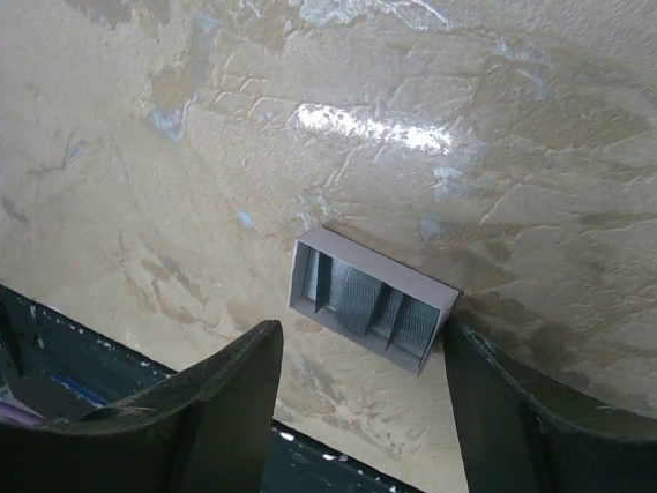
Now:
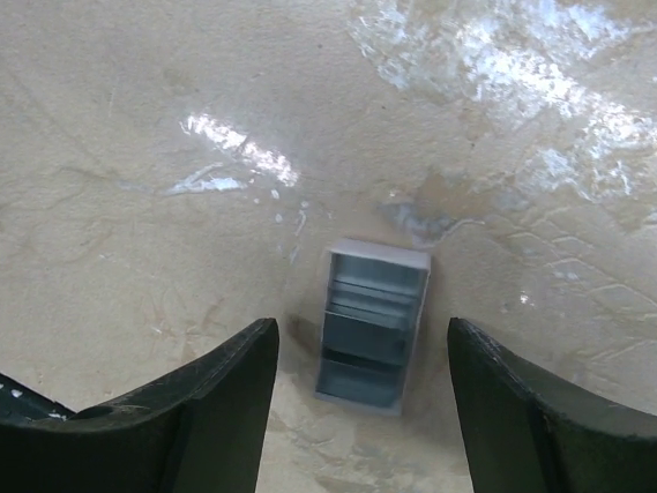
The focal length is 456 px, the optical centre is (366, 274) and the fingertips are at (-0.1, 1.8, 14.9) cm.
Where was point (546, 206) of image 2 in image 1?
[219, 62]
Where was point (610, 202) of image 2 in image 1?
[253, 32]
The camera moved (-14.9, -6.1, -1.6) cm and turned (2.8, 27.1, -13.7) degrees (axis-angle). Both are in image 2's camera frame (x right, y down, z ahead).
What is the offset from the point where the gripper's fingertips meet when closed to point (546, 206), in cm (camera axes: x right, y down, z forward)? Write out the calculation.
In image 1: (219, 62)
Lens distortion: small
Without the rotation = (219, 62) rotated by (-2.8, -27.1, 13.7) degrees = (2, -35)
Parallax in x = 2 - 546 = -544 px
Pixels from centre = 2 - 366 = -364 px
Depth = (focal length · move right - pixels from centre · move ahead) / parallax = (456 · (-14.9) - (-364) · (-1.6)) / (-544) = (-6794.4 - 582.4) / (-544) = -7376.8 / (-544) = 13.6 cm
Right of the camera = (x - centre x) · depth / focal length = (546 - 366) · 13.6 / 456 = 5.4 cm
Down from the camera = (y - centre y) · depth / focal length = (206 - 274) · 13.6 / 456 = -2.0 cm
Offset = (right, down, depth) - fingertips = (5.4, -2.0, 13.6) - (-0.1, 1.8, 14.9) = (5.5, -3.8, -1.3) cm
Would the fingertips close on that exact spot? no
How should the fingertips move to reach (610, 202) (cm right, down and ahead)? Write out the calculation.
In image 1: (253, 32)
Lens distortion: small
Without the rotation = (253, 32) rotated by (-2.8, -27.1, 13.7) degrees = (62, -45)
Parallax in x = 62 - 610 = -548 px
Pixels from centre = 62 - 366 = -304 px
Depth = (focal length · move right - pixels from centre · move ahead) / parallax = (456 · (-14.9) - (-304) · (-1.6)) / (-548) = (-6794.4 - 486.4) / (-548) = -7280.8 / (-548) = 13.3 cm
Right of the camera = (x - centre x) · depth / focal length = (610 - 366) · 13.3 / 456 = 7.1 cm
Down from the camera = (y - centre y) · depth / focal length = (202 - 274) · 13.3 / 456 = -2.1 cm
Offset = (right, down, depth) - fingertips = (7.1, -2.1, 13.3) - (-0.1, 1.8, 14.9) = (7.2, -3.9, -1.6) cm
Would the fingertips close on that exact spot? no
